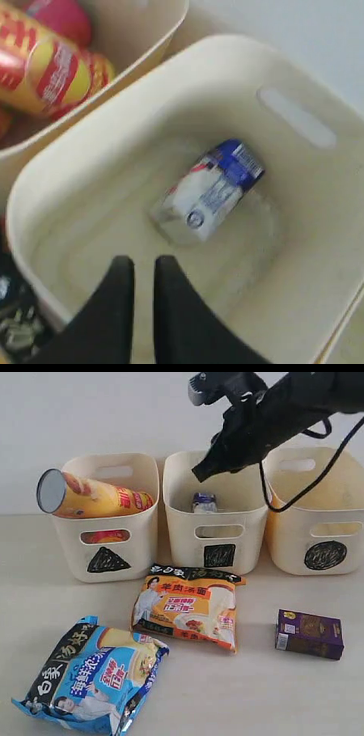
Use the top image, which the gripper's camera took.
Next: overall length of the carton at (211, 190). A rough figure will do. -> ~11 cm
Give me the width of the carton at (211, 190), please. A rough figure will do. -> ~5 cm
